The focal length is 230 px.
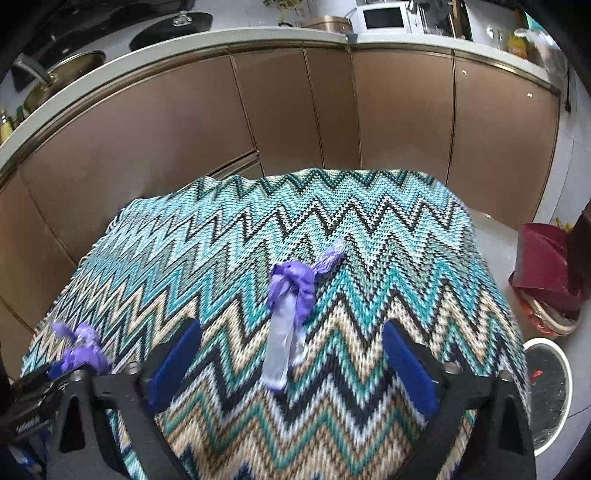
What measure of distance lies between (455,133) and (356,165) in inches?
20.85

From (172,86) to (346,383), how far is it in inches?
23.38

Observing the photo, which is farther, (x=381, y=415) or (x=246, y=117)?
(x=246, y=117)

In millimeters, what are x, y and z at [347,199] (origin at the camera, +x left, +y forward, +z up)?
(-66, 257, 68)

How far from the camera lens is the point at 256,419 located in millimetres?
115

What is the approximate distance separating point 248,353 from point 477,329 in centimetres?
16.9

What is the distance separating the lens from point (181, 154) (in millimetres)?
452

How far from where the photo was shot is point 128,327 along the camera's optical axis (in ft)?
0.591

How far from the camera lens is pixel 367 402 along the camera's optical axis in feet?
0.360

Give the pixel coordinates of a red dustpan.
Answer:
[546, 266]

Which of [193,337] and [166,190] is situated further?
[166,190]

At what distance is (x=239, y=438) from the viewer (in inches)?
4.16

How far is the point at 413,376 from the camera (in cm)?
7.6

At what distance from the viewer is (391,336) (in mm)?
103

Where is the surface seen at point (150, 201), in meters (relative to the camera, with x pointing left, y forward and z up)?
(0.280, 0.379, 0.111)

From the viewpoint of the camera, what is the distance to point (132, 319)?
186 mm

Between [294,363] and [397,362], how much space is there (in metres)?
0.069

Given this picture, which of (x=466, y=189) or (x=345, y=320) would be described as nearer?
(x=345, y=320)
